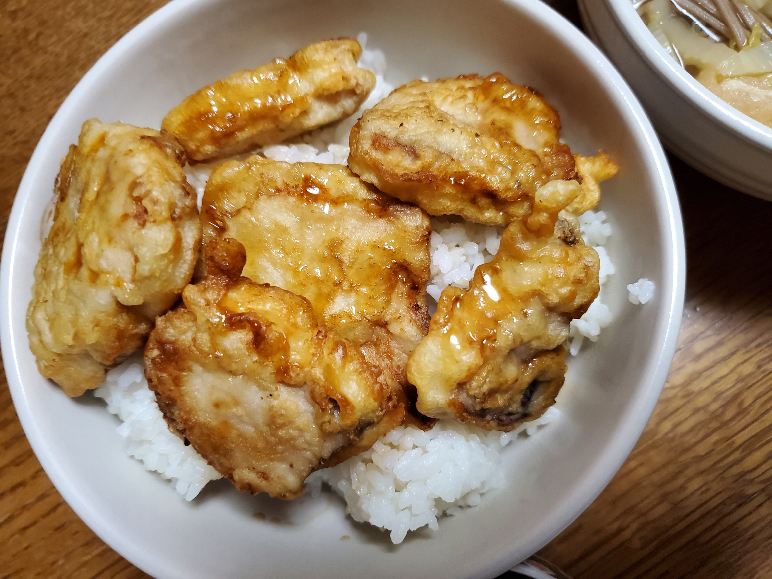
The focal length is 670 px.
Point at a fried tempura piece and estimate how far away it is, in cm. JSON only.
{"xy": [110, 251], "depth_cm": 15.8}
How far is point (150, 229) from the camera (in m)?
0.154
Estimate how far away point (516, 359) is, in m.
0.172
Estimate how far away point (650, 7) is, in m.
0.209
